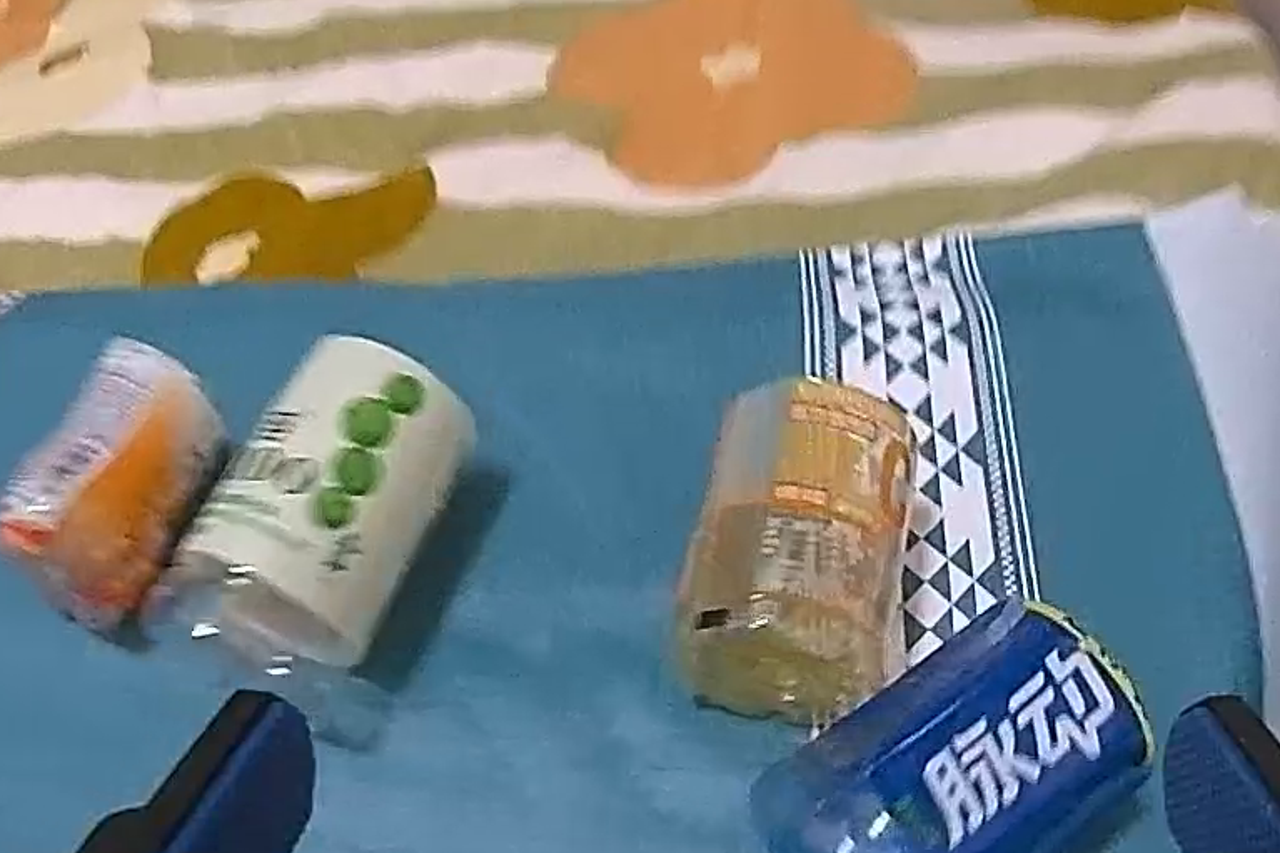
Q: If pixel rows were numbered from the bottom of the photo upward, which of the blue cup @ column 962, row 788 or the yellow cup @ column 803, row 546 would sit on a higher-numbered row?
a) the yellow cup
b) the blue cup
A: a
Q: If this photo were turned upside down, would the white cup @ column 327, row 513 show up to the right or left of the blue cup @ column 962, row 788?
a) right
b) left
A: a
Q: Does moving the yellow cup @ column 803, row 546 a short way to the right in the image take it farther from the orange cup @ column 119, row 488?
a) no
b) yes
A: b
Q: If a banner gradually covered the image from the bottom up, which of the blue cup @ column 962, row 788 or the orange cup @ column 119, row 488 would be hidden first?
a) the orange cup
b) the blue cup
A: b
